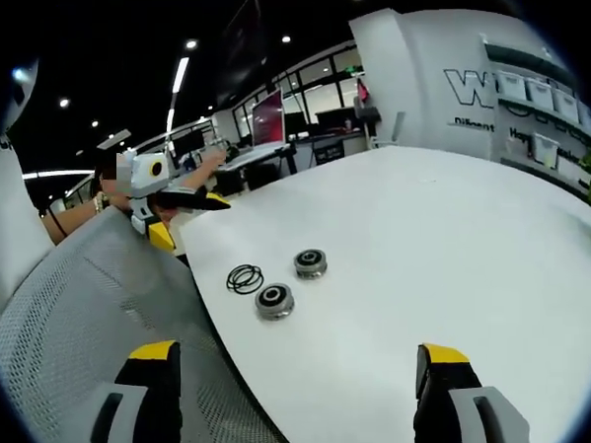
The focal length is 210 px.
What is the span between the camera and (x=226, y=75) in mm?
3185

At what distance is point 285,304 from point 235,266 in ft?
0.437

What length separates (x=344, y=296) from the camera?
0.212m

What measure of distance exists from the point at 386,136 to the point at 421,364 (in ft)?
7.650

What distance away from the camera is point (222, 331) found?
0.204m

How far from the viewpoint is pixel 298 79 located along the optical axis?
129.82 inches

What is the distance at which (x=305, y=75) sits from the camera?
315.6cm

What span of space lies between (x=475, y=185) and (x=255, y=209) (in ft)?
1.818

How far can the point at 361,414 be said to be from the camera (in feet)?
0.325

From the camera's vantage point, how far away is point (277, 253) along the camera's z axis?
1.036ft

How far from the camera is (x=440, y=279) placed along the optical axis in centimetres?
18.9

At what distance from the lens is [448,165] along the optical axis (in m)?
0.515

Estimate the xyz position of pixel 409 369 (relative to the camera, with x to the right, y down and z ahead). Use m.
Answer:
(0.094, 0.118, 0.120)

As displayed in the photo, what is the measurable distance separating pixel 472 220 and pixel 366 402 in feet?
1.052

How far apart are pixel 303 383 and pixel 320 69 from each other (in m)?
3.914

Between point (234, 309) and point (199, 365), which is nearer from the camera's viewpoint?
point (199, 365)

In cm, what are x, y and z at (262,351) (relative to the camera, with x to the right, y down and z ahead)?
(-3.3, 12.5, 17.3)

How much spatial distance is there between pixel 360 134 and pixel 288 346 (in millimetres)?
2373

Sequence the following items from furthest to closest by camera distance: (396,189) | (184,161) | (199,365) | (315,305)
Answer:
(184,161) > (396,189) > (315,305) > (199,365)

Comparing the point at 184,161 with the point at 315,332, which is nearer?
the point at 315,332

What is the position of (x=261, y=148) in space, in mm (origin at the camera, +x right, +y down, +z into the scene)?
(-156, -342, 926)

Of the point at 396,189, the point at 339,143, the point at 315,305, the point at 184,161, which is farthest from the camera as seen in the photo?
the point at 184,161

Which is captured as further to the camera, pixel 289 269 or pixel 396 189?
pixel 396 189
